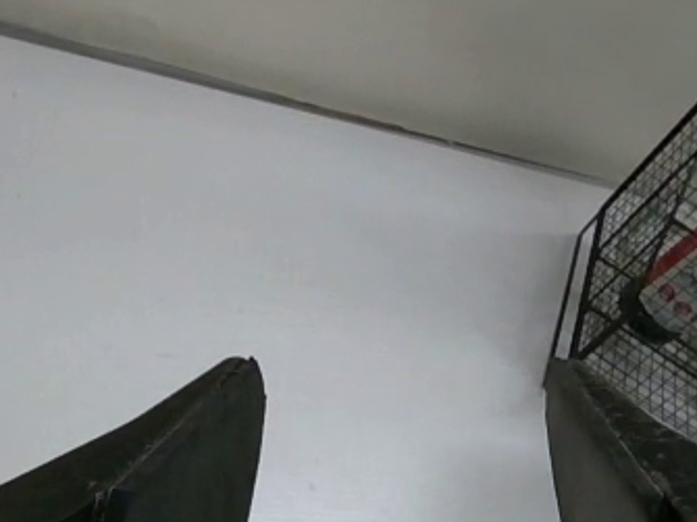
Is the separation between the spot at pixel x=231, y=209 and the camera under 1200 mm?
yes

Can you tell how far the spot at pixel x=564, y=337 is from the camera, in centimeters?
70.0

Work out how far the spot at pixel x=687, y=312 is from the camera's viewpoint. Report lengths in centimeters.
66.4

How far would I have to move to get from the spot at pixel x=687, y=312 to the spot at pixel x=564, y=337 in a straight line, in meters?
0.106

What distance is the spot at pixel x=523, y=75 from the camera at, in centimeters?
79.6

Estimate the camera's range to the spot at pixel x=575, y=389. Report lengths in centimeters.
11.9

